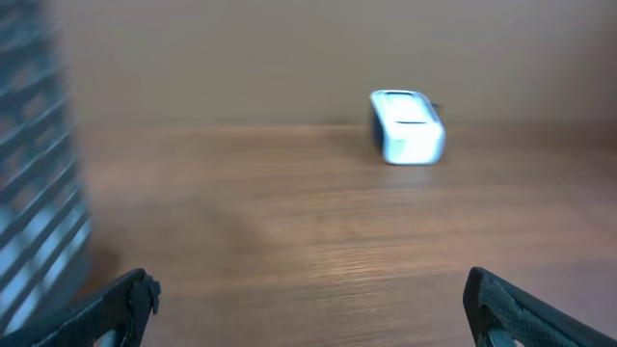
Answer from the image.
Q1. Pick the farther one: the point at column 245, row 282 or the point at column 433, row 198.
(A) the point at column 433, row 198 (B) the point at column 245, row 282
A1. (A) the point at column 433, row 198

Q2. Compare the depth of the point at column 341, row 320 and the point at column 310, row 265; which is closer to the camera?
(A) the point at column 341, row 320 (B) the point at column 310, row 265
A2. (A) the point at column 341, row 320

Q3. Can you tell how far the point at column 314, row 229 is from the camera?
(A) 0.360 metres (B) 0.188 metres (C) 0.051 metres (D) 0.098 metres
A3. (A) 0.360 metres

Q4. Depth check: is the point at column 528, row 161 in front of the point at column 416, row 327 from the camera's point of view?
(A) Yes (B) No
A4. (B) No

